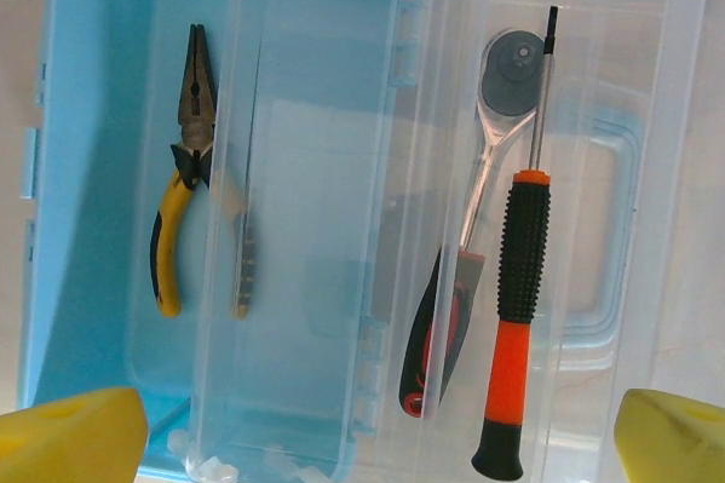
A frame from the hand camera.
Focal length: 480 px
Prompt: What is the Euclidean distance from the gripper fingertips to the orange-handled screwdriver? [meters]
Response: 0.08

